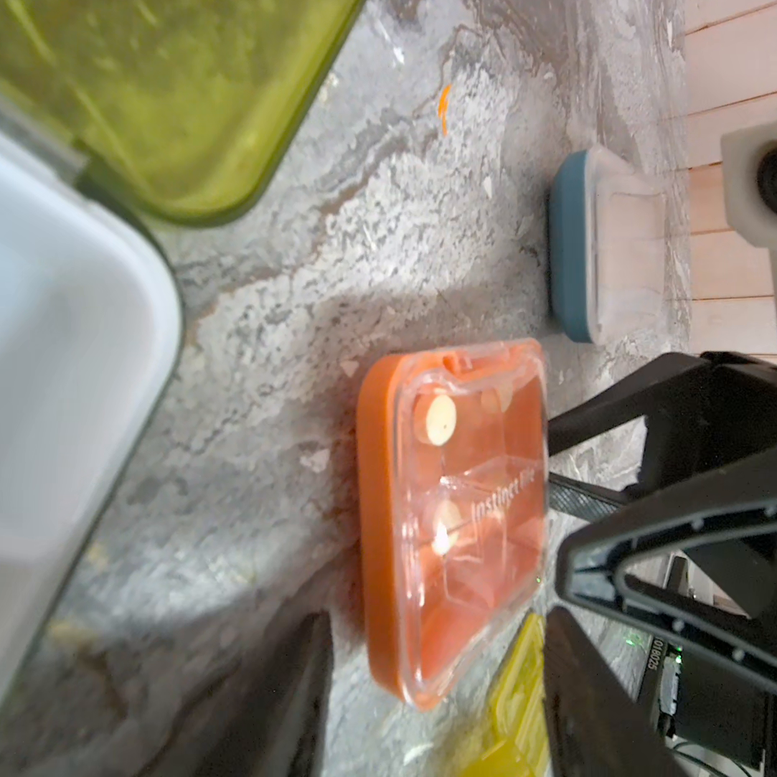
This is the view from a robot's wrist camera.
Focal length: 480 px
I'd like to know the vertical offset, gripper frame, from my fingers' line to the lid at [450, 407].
Up: 3 cm
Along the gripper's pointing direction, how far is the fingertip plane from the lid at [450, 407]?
3 cm
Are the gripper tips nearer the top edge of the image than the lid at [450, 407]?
No
